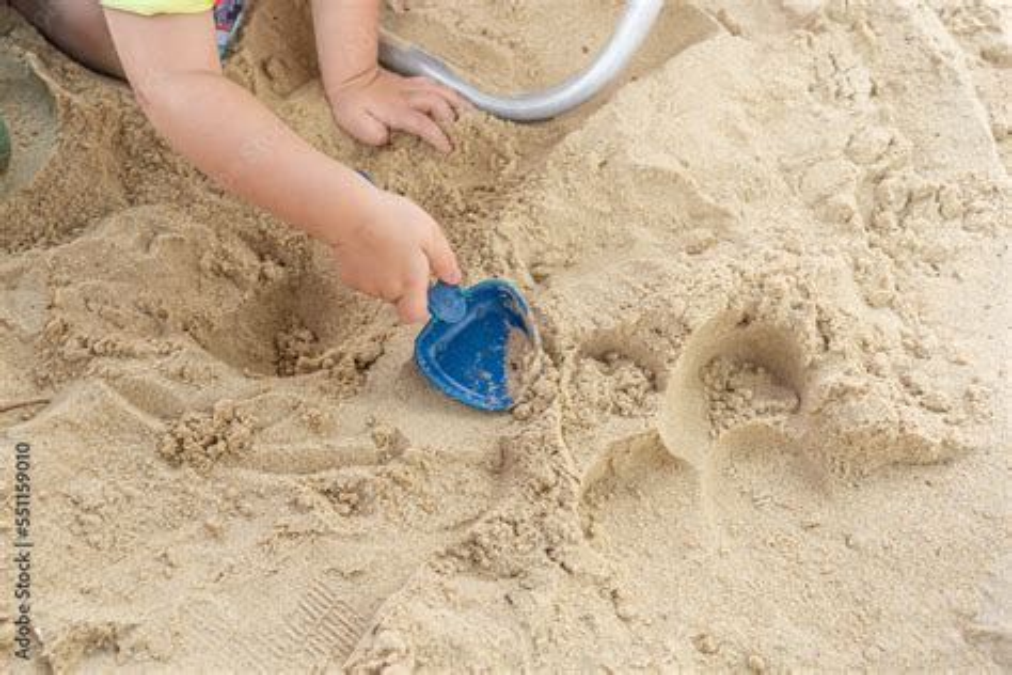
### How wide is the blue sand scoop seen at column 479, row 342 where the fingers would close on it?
8.2 centimeters.

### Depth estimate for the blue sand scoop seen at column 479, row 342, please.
104.3 centimeters.

